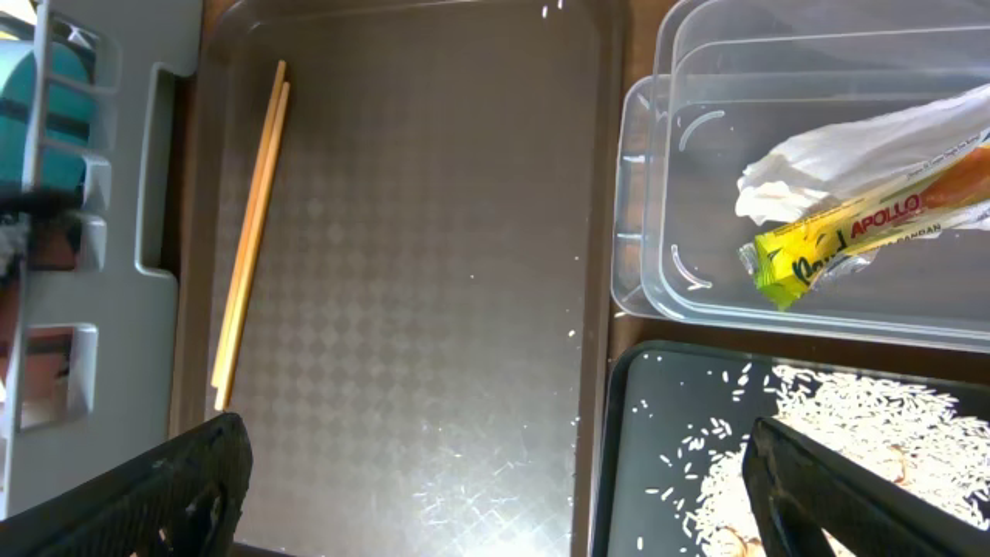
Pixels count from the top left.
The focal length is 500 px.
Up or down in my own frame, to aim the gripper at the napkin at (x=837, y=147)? up
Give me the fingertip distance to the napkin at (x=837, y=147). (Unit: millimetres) 256
